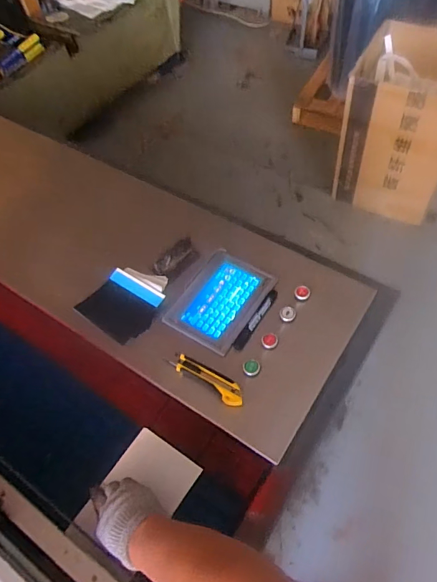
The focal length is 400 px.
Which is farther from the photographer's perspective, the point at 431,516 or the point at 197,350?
the point at 431,516

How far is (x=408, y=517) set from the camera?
121.7 cm

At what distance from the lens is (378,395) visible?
1.364m

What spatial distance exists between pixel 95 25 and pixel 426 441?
270.5 centimetres

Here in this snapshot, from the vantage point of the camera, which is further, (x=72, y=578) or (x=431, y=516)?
(x=431, y=516)

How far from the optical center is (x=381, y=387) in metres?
1.377

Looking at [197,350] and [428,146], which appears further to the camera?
[428,146]

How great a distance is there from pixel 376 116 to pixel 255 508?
1461mm

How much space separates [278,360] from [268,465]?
179mm

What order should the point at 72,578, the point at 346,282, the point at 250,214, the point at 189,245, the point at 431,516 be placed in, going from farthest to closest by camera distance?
1. the point at 250,214
2. the point at 431,516
3. the point at 189,245
4. the point at 346,282
5. the point at 72,578

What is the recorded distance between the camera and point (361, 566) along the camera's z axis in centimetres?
118.0

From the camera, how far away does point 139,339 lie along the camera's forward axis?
0.751 meters

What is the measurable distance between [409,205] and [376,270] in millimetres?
307

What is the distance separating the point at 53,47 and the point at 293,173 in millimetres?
1538

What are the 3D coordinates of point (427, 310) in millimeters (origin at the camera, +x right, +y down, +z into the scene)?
(910, 83, 1654)

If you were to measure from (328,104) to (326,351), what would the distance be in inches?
73.33

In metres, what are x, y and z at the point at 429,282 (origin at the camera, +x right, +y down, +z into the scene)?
(0.945, -0.037, 1.706)

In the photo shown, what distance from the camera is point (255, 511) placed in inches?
23.66

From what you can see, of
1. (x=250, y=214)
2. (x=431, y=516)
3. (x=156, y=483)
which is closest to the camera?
(x=156, y=483)

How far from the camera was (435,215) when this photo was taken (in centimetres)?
177.7

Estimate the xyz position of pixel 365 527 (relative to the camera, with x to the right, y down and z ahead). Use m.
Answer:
(0.475, 0.760, 1.222)

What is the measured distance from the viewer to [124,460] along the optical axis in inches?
26.10

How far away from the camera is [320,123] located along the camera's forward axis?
2.186m
